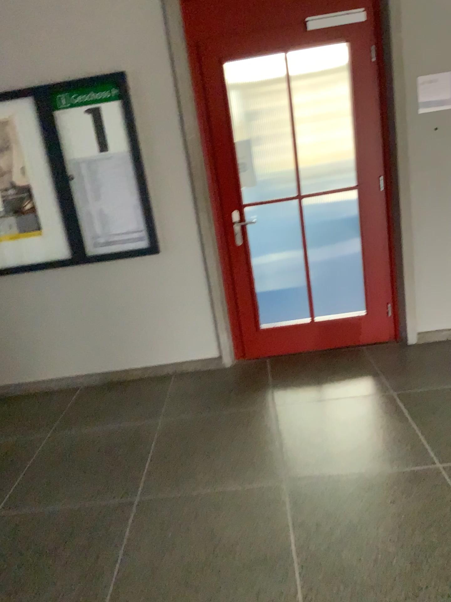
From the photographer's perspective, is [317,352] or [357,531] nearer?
[357,531]

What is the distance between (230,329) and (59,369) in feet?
4.18

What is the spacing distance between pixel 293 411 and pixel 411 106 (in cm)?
198

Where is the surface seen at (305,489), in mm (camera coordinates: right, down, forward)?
(350, 840, 2158)

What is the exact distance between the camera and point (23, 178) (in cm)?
325

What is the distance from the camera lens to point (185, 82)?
3.09 meters

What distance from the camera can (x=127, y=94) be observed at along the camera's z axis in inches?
122

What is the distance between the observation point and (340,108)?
315 cm

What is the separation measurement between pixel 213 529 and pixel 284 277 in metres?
1.82

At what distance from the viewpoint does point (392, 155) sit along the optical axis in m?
3.18

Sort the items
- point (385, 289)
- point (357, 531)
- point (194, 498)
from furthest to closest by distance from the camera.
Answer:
point (385, 289) > point (194, 498) > point (357, 531)

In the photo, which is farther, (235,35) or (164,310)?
(164,310)

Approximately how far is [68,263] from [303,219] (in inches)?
63.8

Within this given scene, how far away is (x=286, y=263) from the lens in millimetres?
3400

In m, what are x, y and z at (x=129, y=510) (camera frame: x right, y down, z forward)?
(-0.42, 0.95, 2.19)

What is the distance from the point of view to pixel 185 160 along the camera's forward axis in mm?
3203

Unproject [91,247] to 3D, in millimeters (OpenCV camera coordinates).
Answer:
(-895, -320, 3367)

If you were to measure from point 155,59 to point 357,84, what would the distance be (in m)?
1.26

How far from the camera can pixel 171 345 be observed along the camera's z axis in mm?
3537

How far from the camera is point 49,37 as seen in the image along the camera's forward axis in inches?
119

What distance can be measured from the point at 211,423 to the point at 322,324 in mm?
1142

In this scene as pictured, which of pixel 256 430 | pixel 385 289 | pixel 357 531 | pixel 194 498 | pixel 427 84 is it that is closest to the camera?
pixel 357 531

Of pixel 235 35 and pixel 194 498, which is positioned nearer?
pixel 194 498
